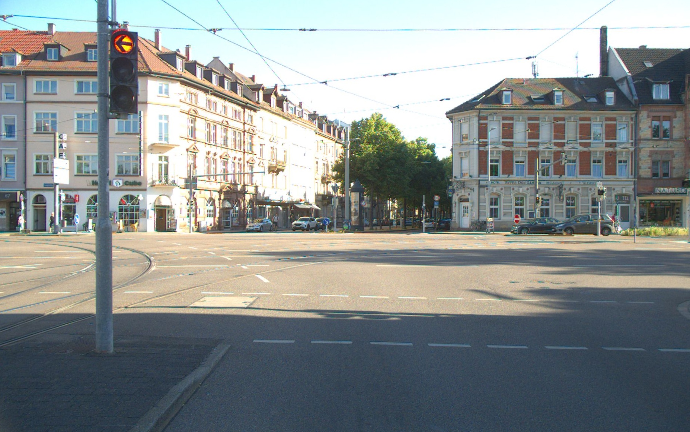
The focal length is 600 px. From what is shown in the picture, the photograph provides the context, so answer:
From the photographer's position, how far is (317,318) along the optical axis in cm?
842

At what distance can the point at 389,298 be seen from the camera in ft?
34.8

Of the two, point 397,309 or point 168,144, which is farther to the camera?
point 168,144

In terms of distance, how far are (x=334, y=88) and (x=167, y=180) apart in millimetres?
41307

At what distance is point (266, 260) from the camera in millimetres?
18124

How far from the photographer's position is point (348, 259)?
18.7 meters

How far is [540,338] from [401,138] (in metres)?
64.3

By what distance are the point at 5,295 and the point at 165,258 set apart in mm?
8406

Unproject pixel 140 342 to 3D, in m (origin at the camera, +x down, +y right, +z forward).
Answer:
(1.35, -2.29, 6.77)

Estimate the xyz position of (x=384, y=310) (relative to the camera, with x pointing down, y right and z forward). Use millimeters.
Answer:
(1389, 613, 9255)

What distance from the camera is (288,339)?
7.23m

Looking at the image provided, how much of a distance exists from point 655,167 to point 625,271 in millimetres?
48638

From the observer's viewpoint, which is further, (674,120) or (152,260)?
(674,120)

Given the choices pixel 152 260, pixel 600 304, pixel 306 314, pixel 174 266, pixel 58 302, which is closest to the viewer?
pixel 306 314

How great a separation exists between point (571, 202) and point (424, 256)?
46.9 m

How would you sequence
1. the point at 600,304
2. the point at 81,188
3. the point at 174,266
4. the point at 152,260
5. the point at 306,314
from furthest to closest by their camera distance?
the point at 81,188, the point at 152,260, the point at 174,266, the point at 600,304, the point at 306,314

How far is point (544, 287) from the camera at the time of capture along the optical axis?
12.4m

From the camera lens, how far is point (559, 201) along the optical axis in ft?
190

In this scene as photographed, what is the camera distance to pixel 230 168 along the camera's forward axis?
230ft

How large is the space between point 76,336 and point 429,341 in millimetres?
4151

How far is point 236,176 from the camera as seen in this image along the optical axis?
7162 centimetres

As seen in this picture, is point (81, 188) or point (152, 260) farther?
point (81, 188)

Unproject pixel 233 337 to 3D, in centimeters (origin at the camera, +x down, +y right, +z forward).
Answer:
(137, -132, 715)
